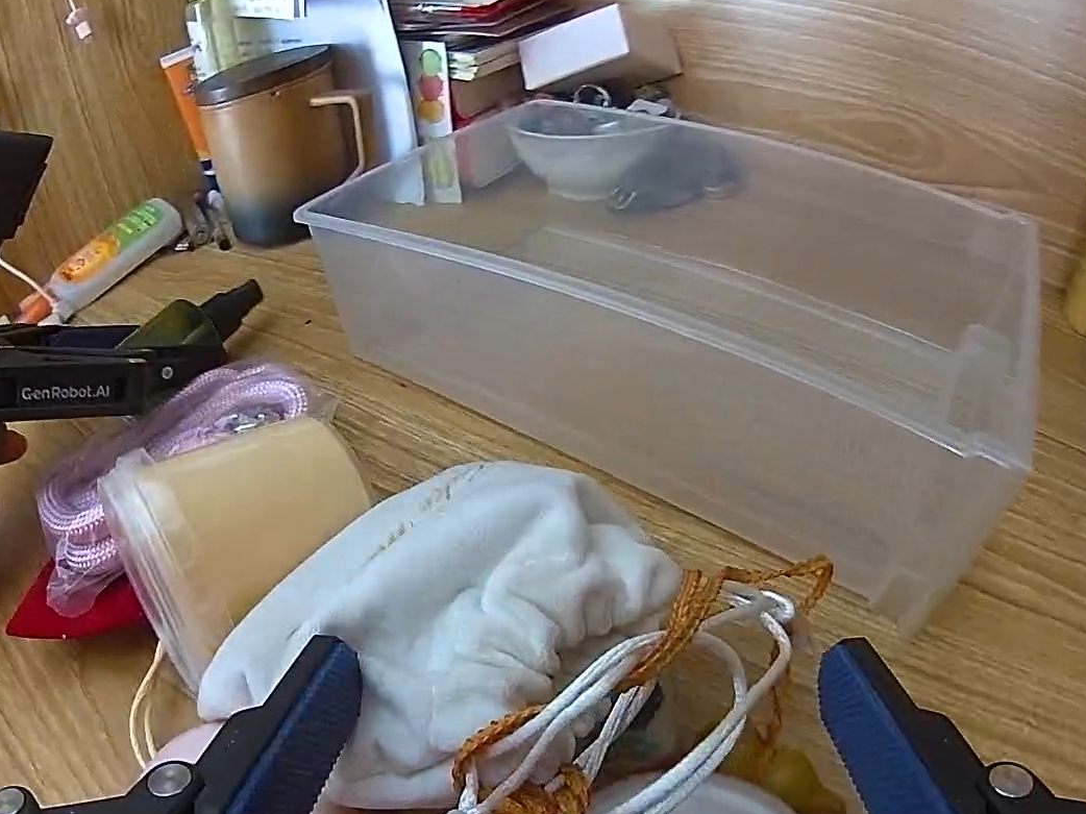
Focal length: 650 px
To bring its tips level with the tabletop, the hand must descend 4.3 cm.
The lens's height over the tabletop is 16.4 cm.
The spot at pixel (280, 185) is 4.2 cm above the tabletop.
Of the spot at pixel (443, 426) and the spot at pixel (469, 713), the spot at pixel (443, 426) is lower.
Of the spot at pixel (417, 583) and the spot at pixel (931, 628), the spot at pixel (417, 583) is higher.
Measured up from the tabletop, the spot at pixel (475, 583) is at 6.3 cm.
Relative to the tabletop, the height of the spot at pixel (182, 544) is 6.4 cm.
